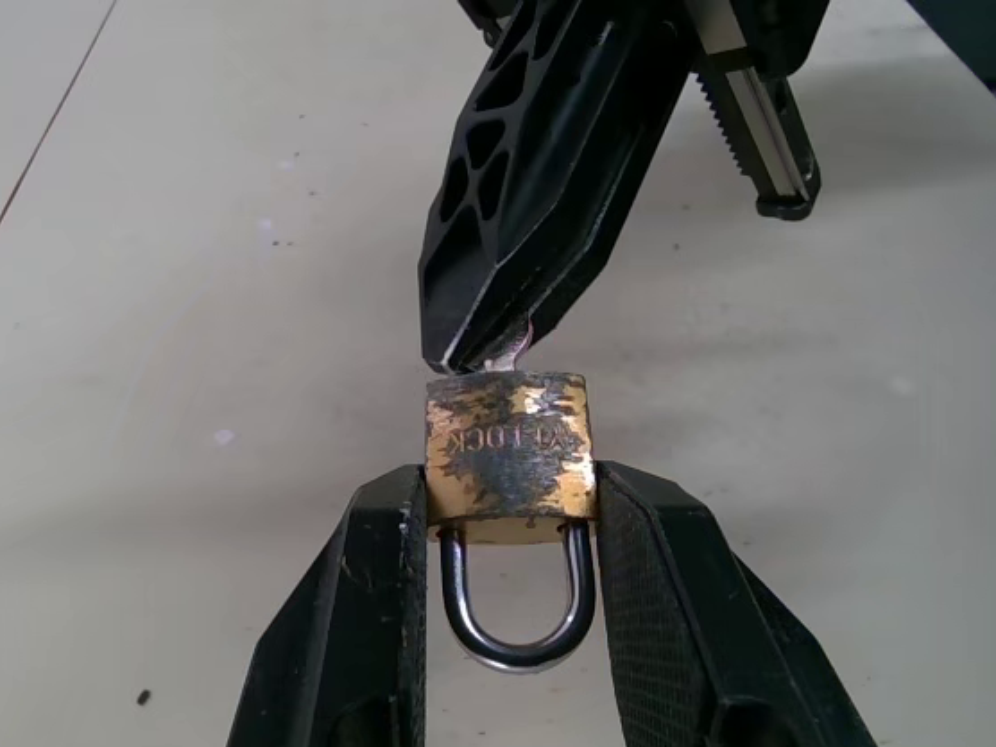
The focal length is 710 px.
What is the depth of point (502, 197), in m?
0.106
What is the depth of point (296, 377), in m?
0.205
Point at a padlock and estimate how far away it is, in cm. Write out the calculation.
Location: (507, 430)
Opposite edges: (511, 371), (511, 670)
Apparent size = 670 - 371 = 299 px
True size ≈ 4.4 cm
Distance from the camera = focal length * true size / apparent size = 710 * 4.4 / 299 = 10.4 cm
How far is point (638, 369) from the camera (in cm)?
19.8
